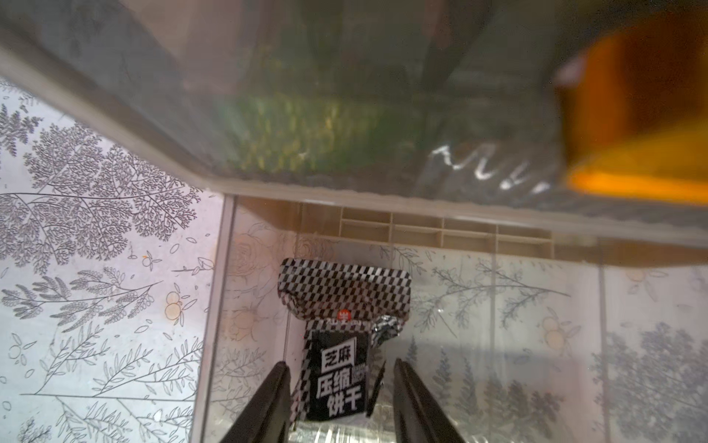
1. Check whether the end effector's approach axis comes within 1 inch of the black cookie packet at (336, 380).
Yes.
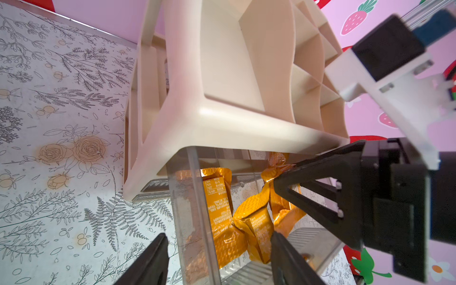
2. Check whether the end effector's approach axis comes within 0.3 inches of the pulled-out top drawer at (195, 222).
No.
